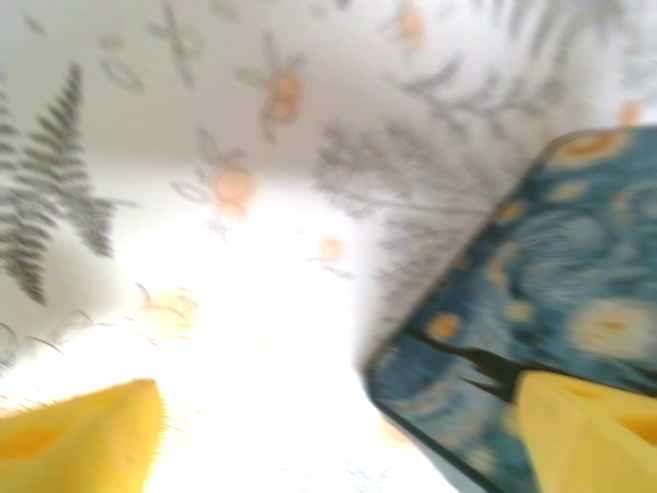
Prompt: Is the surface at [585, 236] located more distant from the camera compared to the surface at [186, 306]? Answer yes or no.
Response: Yes

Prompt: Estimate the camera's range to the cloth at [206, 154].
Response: The estimated depth of the cloth at [206, 154] from the camera is 121 mm.

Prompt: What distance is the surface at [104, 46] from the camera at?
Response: The surface at [104, 46] appears at a camera distance of 104 mm.

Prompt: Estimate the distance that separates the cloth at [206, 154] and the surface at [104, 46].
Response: Taking depth into account, the cloth at [206, 154] and the surface at [104, 46] are 37 mm apart.

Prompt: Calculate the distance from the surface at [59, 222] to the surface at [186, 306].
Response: The estimated distance from the surface at [186, 306] to the surface at [59, 222] is 41 mm.

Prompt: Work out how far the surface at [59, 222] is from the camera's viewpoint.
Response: The distance between the lens and the surface at [59, 222] is 104 mm.

